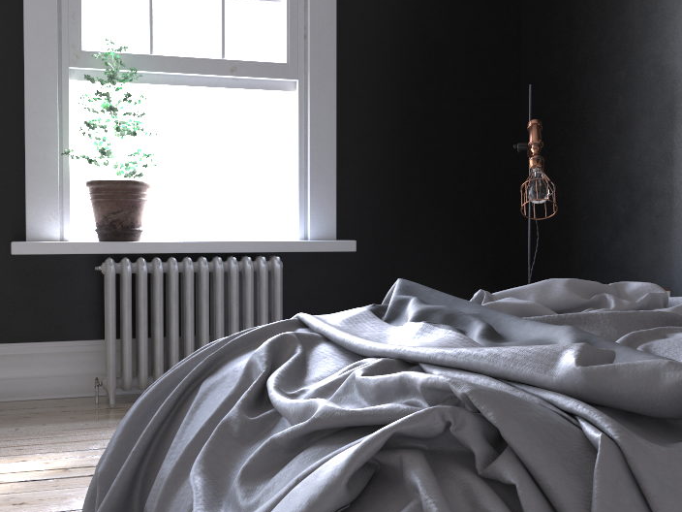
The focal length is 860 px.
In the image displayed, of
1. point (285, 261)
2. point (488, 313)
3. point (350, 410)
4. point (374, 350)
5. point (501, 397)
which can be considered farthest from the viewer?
point (285, 261)

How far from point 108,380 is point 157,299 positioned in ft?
1.71

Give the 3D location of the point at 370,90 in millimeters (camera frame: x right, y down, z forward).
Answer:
(191, -1072, 5579)

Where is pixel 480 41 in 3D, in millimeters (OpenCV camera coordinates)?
(938, -1450, 5832)

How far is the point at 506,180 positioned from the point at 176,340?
2.54 meters

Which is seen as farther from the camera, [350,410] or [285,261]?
[285,261]

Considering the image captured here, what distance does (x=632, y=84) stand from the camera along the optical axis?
15.9ft

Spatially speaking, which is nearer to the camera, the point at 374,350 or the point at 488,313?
the point at 374,350

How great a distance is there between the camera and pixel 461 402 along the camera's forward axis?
147 centimetres

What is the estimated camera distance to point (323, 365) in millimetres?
2199

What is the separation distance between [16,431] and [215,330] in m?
1.27

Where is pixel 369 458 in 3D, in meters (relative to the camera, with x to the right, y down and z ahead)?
(0.04, 0.32, 1.36)

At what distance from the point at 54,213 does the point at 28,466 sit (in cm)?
173

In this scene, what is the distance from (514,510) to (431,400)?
26cm

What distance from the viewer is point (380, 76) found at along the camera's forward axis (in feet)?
18.4

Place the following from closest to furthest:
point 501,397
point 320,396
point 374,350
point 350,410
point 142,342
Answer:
point 501,397
point 350,410
point 320,396
point 374,350
point 142,342

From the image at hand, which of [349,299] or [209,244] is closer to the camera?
[209,244]

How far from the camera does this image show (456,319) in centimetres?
234

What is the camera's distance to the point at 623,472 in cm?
126

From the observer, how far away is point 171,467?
2.14 meters

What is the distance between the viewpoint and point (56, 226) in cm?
481

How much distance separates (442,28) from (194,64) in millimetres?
1720

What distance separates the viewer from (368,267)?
18.4 ft
